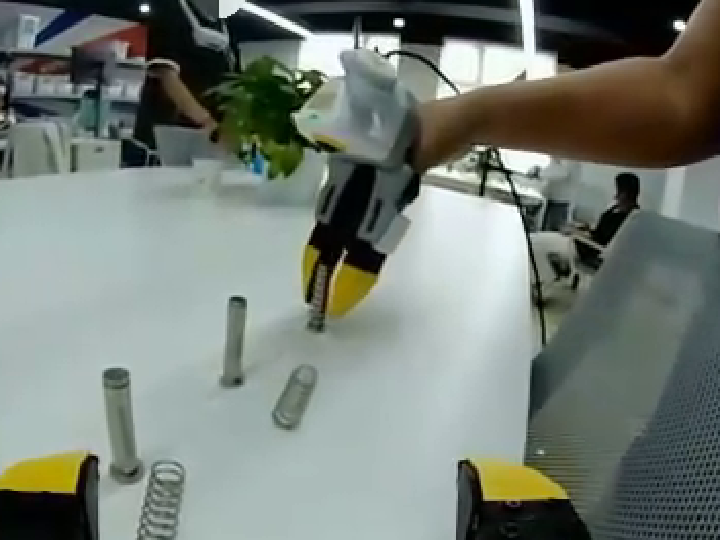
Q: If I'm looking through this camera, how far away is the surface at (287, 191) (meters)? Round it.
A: 0.92 m.
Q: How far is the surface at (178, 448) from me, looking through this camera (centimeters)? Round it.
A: 20 cm.
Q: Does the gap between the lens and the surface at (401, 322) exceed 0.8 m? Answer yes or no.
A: No.
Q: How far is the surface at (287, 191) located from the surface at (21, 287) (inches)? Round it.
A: 25 in.
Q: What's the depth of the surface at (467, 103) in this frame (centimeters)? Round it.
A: 33 cm.
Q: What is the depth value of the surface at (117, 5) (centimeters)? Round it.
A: 400 cm.
